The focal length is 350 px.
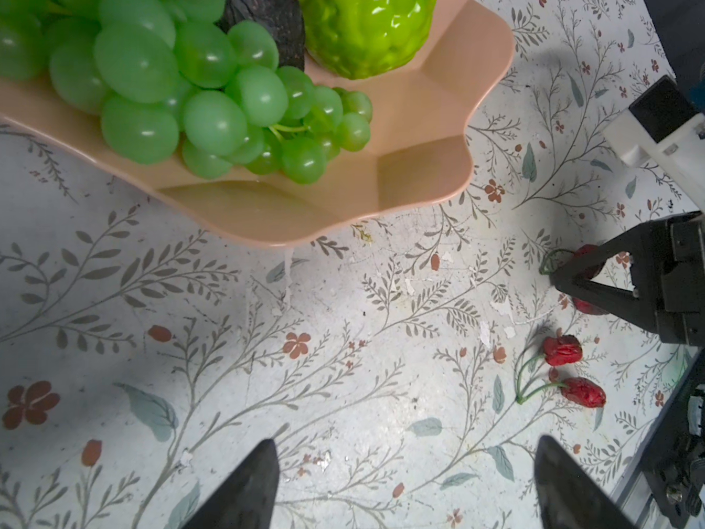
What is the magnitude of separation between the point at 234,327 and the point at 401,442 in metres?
0.114

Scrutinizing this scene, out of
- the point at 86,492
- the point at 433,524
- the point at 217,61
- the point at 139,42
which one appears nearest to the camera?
the point at 139,42

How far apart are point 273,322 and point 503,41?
19.8 centimetres

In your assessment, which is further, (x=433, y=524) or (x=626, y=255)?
(x=626, y=255)

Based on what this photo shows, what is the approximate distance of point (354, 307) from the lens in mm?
213

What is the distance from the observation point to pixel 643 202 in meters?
0.331

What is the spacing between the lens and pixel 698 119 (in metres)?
0.180

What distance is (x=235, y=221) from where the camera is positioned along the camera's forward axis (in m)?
0.136

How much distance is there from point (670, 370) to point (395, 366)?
30.7cm

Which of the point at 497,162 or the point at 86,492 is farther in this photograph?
the point at 497,162

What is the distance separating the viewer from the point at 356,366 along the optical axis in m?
0.208

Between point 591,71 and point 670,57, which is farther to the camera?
point 670,57

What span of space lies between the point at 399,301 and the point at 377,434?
0.074 m

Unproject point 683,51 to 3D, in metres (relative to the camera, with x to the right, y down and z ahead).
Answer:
(0.456, -0.274, 0.416)

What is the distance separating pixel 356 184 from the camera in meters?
0.180

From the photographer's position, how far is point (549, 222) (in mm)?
279

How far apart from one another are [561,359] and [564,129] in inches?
7.80

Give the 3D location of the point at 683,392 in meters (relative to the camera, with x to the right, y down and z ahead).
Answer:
(0.332, 0.121, 0.311)

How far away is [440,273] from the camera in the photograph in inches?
9.29

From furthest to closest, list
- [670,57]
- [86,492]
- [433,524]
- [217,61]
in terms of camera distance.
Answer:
[670,57] → [433,524] → [86,492] → [217,61]

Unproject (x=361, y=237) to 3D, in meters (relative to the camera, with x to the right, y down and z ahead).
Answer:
(0.007, -0.016, 0.220)

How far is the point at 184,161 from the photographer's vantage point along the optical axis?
14.9cm

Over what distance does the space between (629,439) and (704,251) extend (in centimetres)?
19.3
